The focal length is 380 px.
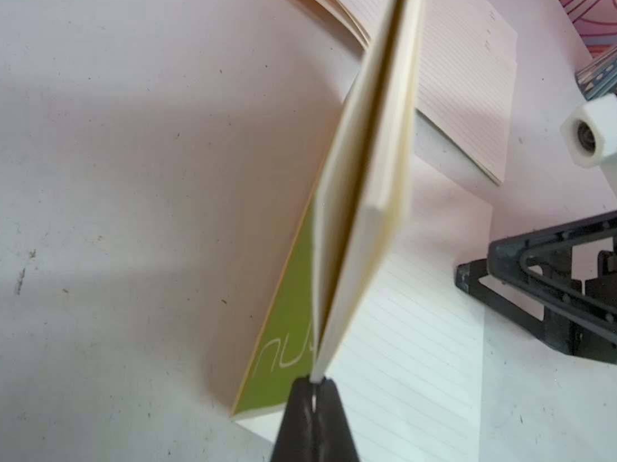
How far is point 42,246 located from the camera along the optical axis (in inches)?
6.50

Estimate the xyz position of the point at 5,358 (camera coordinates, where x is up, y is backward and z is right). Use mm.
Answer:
(-45, -149, -115)

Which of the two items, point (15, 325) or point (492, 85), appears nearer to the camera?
point (15, 325)

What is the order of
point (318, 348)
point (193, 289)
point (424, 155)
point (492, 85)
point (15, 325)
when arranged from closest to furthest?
point (318, 348)
point (15, 325)
point (193, 289)
point (424, 155)
point (492, 85)

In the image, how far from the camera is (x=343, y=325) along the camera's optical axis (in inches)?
4.03

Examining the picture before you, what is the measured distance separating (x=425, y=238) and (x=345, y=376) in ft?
0.366

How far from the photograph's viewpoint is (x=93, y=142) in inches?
7.41

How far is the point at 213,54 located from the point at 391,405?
0.228 m

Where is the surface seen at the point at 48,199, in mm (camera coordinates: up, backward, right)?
(14, -171, -118)

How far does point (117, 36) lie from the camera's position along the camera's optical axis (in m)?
0.214

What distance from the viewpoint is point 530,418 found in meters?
0.255

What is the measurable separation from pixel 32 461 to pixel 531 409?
0.893 feet

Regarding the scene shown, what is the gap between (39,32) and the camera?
194 millimetres

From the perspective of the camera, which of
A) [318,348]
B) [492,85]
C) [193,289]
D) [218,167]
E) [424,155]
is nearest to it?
[318,348]

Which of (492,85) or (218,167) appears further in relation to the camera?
(492,85)

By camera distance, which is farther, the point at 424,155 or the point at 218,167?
the point at 424,155

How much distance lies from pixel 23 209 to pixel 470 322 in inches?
10.33

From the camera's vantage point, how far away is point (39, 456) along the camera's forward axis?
0.145 m

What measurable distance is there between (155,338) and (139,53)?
6.07 inches

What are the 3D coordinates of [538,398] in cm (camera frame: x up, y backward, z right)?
(-10.4, -26.5, 15.6)

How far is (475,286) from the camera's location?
10.32 inches

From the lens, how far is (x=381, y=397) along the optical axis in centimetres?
21.4

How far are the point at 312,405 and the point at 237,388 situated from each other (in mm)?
107
